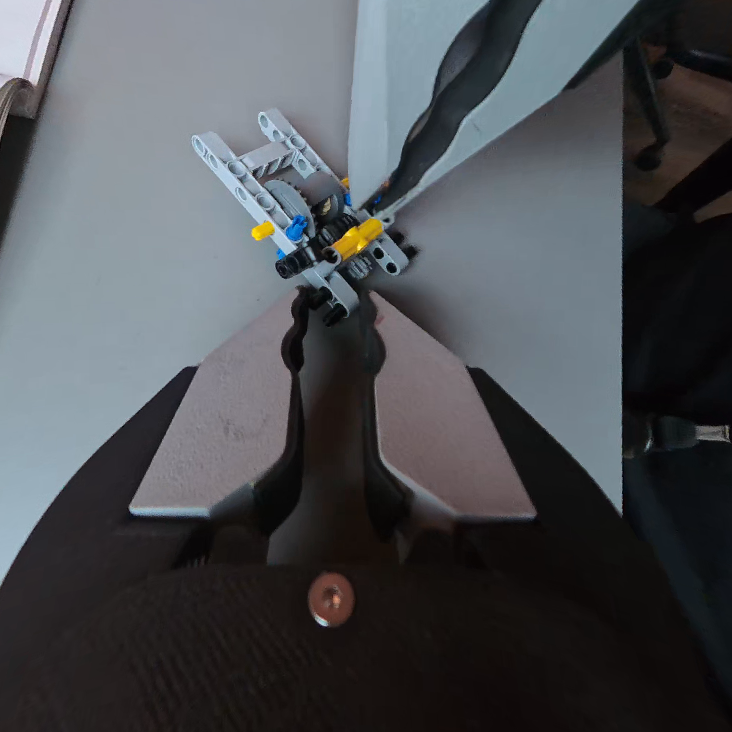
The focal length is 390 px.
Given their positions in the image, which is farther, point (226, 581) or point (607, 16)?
point (607, 16)

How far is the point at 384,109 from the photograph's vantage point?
10.0cm

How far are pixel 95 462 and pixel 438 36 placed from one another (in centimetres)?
11.9

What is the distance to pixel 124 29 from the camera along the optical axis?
0.495ft

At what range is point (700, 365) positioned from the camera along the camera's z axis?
219 millimetres

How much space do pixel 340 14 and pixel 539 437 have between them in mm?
223

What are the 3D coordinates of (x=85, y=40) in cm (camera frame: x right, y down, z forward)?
(-12.2, -14.2, 14.6)

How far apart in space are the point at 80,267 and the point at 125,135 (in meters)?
0.060

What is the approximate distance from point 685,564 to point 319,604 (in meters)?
0.252

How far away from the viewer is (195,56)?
6.19 inches

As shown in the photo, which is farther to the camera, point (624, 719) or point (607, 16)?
point (607, 16)

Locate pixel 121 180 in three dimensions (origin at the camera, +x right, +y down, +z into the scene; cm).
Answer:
(-9.9, -7.5, 14.1)

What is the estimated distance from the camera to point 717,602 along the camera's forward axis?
0.712 ft

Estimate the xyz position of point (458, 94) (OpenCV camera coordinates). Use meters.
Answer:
(0.026, -0.079, 0.107)

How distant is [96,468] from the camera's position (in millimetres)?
69

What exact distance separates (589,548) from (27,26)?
25.2 cm

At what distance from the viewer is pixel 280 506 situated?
75 millimetres

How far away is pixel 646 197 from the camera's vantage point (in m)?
1.162

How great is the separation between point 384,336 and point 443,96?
0.075 metres

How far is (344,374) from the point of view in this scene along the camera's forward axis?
153 millimetres
